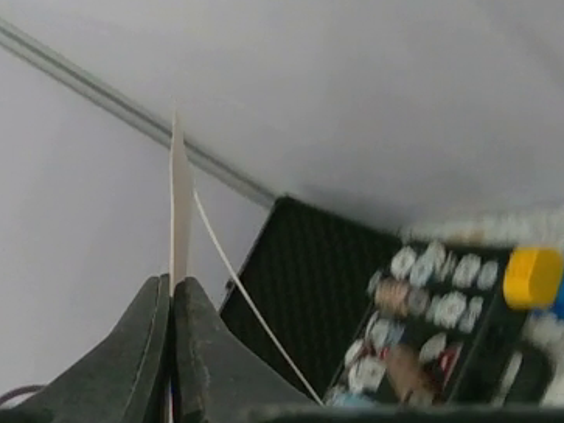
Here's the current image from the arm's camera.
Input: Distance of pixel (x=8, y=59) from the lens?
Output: 98.5 cm
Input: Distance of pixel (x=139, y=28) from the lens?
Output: 82.8 cm
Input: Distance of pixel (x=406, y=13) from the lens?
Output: 62.6 cm
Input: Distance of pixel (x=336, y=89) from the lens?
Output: 79.0 cm
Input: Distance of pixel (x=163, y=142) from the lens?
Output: 108.4 cm
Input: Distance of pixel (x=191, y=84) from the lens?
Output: 91.4 cm
